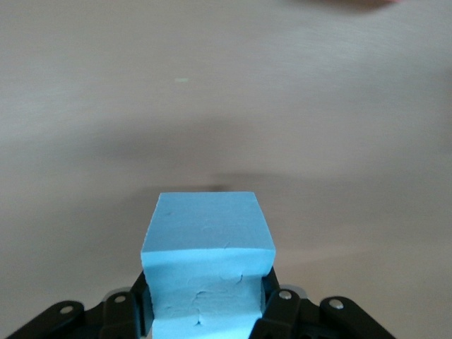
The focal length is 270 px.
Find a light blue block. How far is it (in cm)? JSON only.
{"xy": [207, 252], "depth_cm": 12.6}
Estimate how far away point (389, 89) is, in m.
0.203
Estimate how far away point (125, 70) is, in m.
0.199
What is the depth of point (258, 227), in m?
0.143
